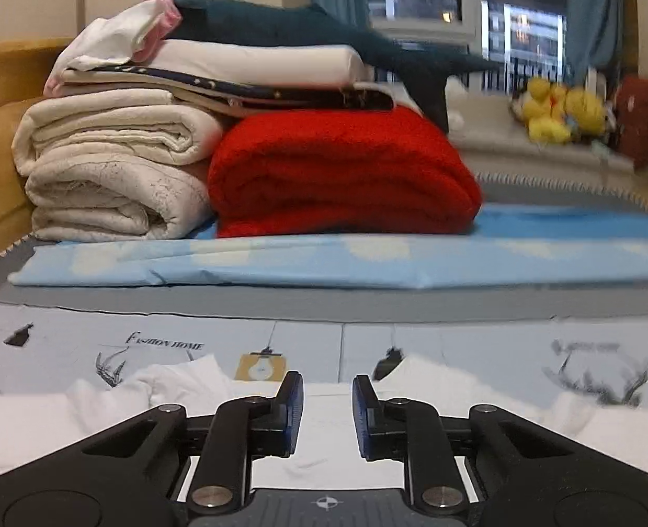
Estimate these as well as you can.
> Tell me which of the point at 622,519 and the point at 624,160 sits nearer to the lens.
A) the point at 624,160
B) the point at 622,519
B)
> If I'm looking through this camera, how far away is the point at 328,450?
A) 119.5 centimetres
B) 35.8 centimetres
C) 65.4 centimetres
B)
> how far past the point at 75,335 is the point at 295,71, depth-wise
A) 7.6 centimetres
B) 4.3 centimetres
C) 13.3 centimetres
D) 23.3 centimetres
D)
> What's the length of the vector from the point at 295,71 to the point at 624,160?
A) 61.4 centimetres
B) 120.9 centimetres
B)
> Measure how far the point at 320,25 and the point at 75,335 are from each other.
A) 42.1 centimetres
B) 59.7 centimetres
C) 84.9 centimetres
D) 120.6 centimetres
C)
